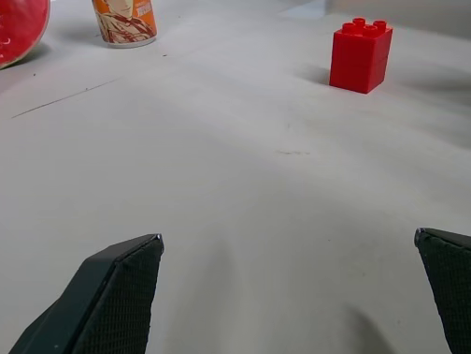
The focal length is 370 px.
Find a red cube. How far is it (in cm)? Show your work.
Pixel: (361, 44)
Edges: (355, 91), (365, 19)
Size in the image = √((365 - 355)² + (91 - 19)²) = 73 px
Real size ≈ 4.6 cm
Depth = focal length · real size / size in the image = 370 · 4.6 / 73 = 23.3 cm
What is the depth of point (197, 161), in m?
0.195
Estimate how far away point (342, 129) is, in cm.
21.4
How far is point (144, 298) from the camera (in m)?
0.090
